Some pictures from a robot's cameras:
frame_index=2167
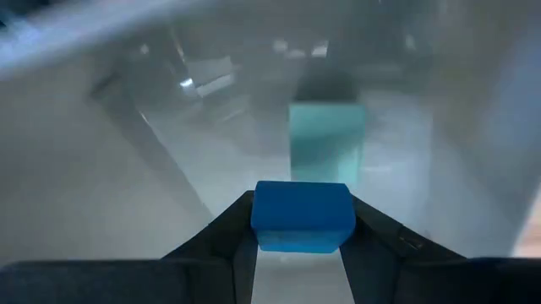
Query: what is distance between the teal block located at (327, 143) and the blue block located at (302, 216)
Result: About 40 millimetres
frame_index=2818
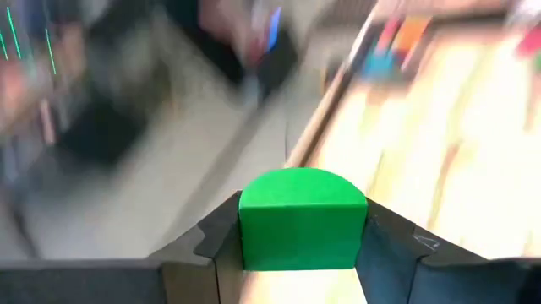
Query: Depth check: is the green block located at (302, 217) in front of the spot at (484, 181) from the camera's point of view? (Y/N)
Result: Y
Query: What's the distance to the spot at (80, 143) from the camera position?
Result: About 2478 millimetres
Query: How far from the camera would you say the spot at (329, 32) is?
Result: About 2333 millimetres
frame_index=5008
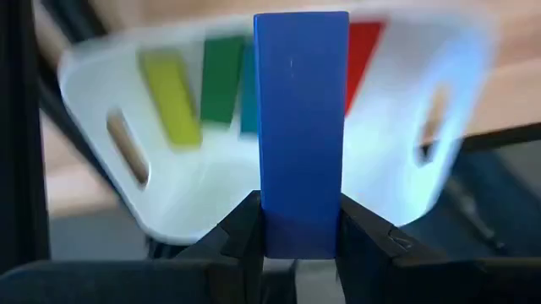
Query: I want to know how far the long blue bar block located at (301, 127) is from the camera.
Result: About 79 millimetres
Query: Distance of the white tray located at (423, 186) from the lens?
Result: About 185 millimetres
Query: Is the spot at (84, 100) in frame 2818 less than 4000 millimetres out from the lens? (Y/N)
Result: Y
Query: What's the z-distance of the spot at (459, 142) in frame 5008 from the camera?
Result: About 250 millimetres
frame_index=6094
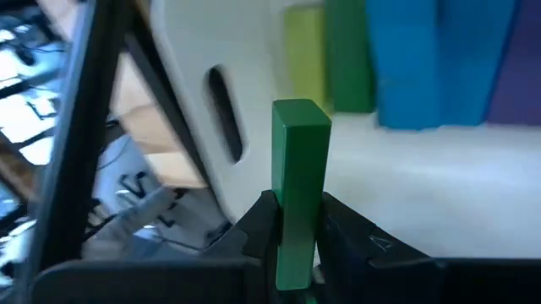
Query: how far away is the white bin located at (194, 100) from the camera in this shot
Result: About 214 millimetres
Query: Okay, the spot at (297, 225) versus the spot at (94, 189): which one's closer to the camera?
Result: The spot at (297, 225)
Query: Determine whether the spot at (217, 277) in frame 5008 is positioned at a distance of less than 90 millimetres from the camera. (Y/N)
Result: Y
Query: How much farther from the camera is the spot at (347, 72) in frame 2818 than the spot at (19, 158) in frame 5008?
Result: 528 millimetres
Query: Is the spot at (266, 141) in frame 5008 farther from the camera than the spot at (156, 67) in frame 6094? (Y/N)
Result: N
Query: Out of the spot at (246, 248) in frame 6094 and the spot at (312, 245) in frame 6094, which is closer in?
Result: The spot at (246, 248) in frame 6094
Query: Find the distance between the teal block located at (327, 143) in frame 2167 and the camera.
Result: About 110 millimetres
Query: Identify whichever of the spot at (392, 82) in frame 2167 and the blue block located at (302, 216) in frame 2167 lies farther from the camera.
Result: The spot at (392, 82) in frame 2167
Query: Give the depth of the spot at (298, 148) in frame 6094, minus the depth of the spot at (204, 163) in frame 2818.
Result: -1986 millimetres
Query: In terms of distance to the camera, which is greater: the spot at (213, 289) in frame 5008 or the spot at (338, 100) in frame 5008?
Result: The spot at (338, 100) in frame 5008
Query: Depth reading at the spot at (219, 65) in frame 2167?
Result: About 110 millimetres
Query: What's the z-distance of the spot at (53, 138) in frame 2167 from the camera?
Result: About 143 millimetres
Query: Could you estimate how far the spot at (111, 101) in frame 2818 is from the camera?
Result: About 2726 millimetres
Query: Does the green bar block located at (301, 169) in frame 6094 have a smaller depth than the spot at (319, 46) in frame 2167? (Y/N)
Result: Y
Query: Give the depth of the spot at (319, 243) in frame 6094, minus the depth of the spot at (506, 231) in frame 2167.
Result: -75 millimetres
